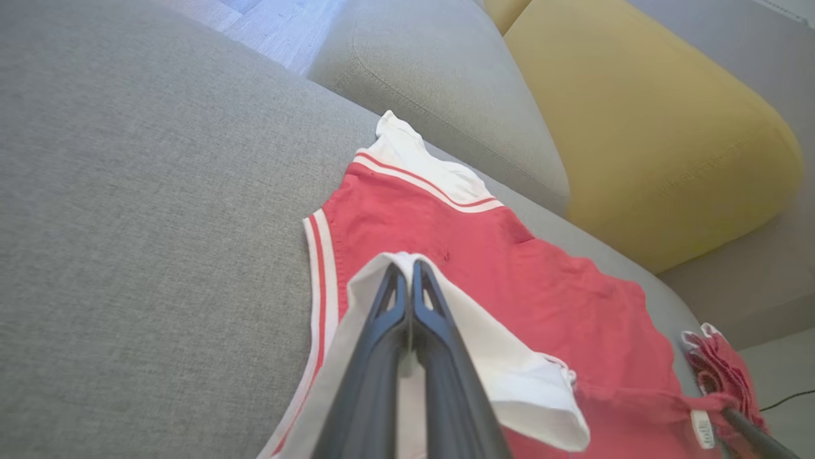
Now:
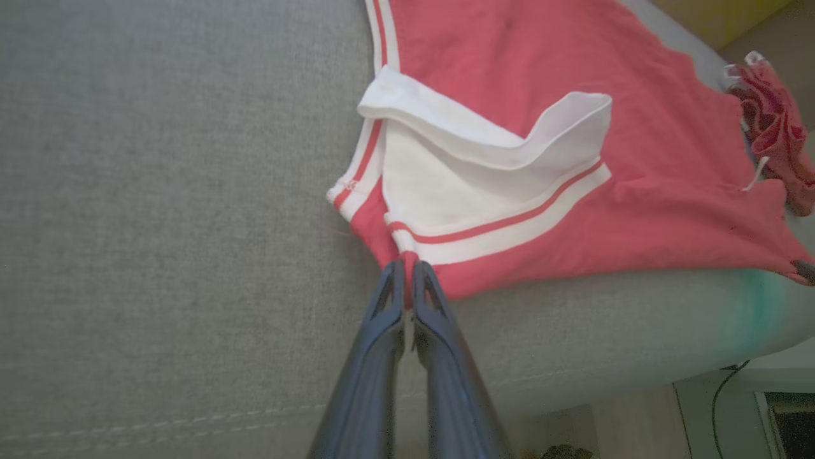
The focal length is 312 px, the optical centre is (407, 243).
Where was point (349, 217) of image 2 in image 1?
out of view
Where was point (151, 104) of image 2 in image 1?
out of view
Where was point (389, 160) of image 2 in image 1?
out of view
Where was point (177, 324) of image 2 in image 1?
out of view
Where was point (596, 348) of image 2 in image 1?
out of view
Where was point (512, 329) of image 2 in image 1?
out of view
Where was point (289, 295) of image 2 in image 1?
out of view
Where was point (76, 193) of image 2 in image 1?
out of view
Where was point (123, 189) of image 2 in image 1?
out of view
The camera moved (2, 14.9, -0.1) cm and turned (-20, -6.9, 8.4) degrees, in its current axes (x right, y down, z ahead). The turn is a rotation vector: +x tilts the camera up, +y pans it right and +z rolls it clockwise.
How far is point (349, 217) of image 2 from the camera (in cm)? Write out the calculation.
Match in image 1: out of view, so can't triangulate
Depth ~ 13.1 cm
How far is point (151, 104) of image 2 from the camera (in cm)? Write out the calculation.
Match in image 1: out of view, so can't triangulate
Depth ~ 11.9 cm
